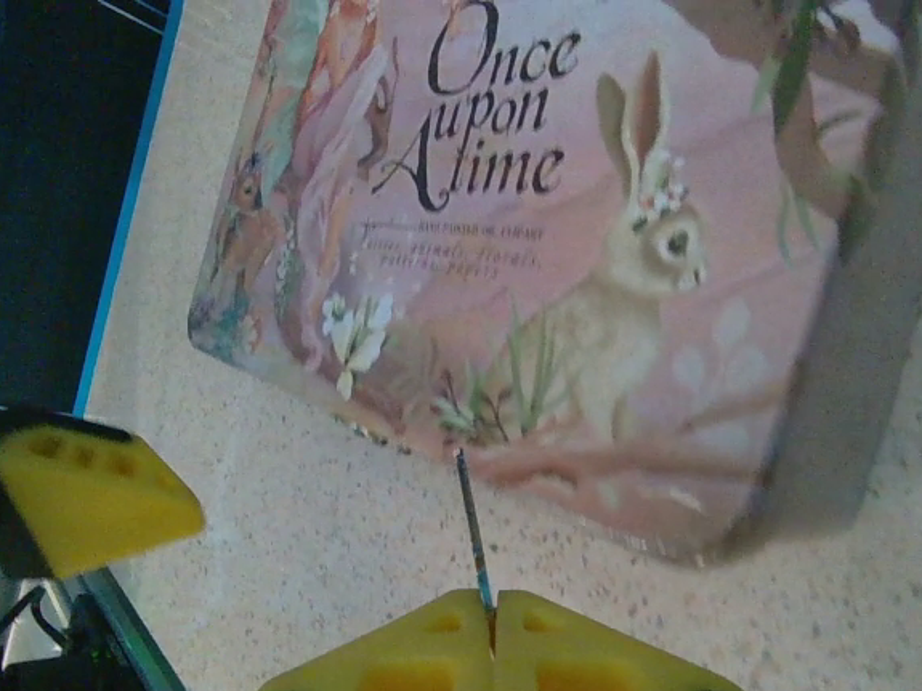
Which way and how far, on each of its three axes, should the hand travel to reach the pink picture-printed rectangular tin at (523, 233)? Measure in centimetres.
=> 1 cm to the right, 4 cm up and 8 cm forward
